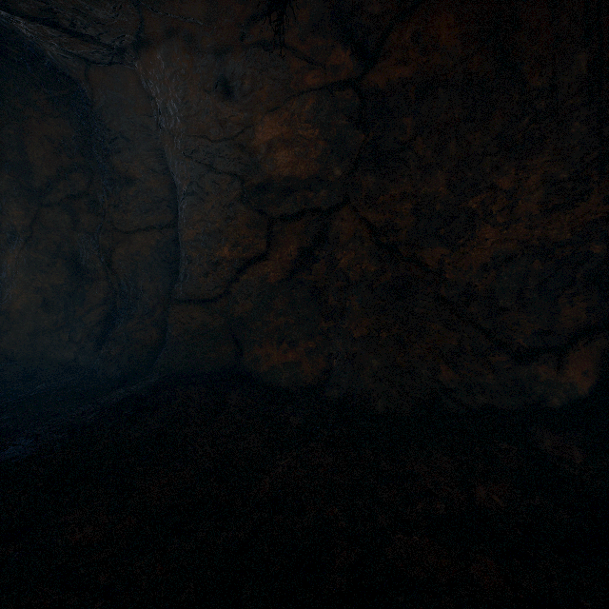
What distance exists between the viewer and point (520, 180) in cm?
359

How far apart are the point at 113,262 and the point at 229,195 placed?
2521 mm

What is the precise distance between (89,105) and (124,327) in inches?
139

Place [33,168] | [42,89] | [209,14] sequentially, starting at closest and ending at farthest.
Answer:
[209,14] < [42,89] < [33,168]

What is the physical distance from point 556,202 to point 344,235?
2.47 metres

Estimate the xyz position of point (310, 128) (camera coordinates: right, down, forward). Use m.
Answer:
(0.08, -2.41, 4.18)

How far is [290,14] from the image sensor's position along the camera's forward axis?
11.5 ft

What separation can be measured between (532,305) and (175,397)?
4.40 meters

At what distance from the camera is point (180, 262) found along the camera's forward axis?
5.16 metres

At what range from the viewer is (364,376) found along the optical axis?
3484mm

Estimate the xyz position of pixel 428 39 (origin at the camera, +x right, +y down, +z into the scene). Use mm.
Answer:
(1257, -2682, 3082)

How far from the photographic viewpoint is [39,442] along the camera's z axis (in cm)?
263

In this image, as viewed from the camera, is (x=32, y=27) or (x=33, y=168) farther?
(x=33, y=168)

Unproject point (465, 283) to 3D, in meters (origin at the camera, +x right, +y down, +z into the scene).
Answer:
(2.08, -0.28, 3.94)

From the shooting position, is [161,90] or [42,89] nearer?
[161,90]

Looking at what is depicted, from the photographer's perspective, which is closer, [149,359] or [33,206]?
[149,359]

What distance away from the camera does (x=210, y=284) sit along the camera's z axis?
477cm

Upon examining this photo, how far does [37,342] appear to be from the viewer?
5676mm

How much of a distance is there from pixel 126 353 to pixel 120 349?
158mm

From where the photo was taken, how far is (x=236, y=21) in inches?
143

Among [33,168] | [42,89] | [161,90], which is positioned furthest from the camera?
[33,168]

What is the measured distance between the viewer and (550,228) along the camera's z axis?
365cm

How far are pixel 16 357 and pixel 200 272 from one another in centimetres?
386
